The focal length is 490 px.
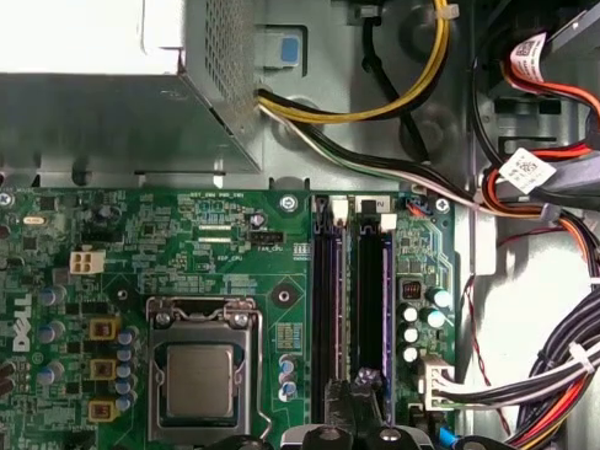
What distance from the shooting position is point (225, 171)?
0.760 ft

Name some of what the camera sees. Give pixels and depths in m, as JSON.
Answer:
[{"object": "green motherboard", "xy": [139, 266], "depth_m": 0.231}, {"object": "processor socket", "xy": [202, 376], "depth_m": 0.222}]

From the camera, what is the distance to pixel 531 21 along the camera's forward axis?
0.549 feet

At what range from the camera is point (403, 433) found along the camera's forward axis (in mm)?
107

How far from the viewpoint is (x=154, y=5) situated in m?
0.089

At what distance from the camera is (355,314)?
0.730ft

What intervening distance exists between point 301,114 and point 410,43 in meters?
0.078

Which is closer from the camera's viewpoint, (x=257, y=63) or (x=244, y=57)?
(x=244, y=57)

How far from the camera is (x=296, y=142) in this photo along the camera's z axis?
24.0 cm

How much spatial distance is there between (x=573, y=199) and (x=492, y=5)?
4.84 inches

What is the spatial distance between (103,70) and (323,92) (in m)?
0.164

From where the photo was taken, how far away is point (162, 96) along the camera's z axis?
0.104 m

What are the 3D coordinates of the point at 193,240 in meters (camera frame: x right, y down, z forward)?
(-0.050, 0.007, 0.231)

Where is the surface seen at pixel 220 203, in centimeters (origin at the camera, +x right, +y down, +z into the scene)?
(-3.7, -1.0, 23.1)

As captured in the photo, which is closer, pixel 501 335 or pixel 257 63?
pixel 257 63

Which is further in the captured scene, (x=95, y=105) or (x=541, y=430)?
(x=541, y=430)

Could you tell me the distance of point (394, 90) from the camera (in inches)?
9.34

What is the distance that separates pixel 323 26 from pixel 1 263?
190mm
